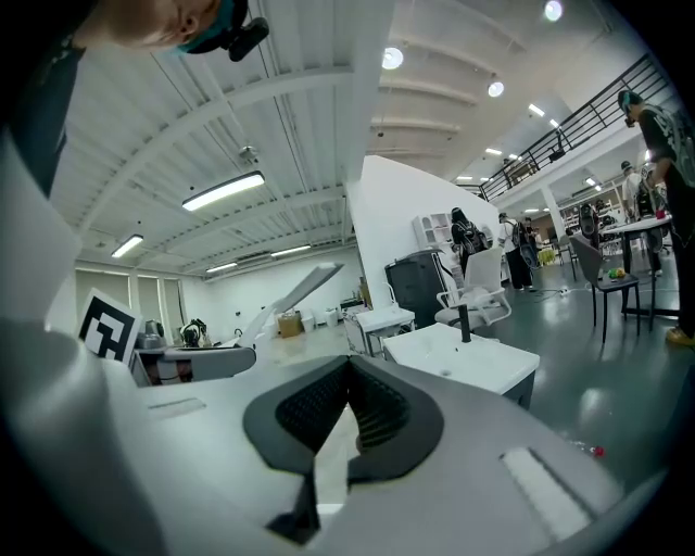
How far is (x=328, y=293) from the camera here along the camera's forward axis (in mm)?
5361

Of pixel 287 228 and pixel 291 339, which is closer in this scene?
pixel 287 228

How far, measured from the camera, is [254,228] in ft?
10.74

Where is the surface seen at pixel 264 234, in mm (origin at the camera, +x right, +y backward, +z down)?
(-2102, -3693, -993)

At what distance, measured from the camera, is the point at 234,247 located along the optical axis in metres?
3.84

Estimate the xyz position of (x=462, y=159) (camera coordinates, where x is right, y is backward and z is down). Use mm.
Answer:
(4471, -4958, -4606)

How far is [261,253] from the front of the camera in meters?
4.57

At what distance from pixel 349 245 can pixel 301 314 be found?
2.75m

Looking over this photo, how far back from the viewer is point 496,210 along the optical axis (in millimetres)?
3284

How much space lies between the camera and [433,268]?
5.554 ft

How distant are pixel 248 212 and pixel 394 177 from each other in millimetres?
2946

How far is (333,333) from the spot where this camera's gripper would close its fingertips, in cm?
448.9

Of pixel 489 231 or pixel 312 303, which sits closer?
pixel 489 231

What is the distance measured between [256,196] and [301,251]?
9.486 feet

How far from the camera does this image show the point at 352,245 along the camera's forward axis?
17.274ft

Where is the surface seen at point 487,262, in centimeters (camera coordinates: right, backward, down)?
(112.8, -111.4, -10.0)

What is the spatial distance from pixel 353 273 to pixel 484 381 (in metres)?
5.08

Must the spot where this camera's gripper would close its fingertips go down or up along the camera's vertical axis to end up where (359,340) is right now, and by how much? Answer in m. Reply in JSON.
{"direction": "down", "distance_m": 0.898}

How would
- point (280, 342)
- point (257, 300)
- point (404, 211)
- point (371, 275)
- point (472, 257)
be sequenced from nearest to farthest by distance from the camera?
point (472, 257)
point (371, 275)
point (404, 211)
point (280, 342)
point (257, 300)

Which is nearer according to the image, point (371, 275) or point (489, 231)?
point (371, 275)

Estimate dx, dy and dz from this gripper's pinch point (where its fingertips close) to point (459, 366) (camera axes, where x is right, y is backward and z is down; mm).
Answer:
(419, -392, 293)

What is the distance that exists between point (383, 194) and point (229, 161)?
8.644ft

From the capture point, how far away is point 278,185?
2.16 metres

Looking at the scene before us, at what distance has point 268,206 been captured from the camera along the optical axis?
2.50 meters

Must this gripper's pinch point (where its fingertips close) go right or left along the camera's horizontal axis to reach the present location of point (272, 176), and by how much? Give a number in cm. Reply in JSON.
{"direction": "left", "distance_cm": 101.8}

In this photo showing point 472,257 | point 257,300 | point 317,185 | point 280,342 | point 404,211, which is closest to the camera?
point 472,257

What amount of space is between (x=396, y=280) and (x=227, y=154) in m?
2.45
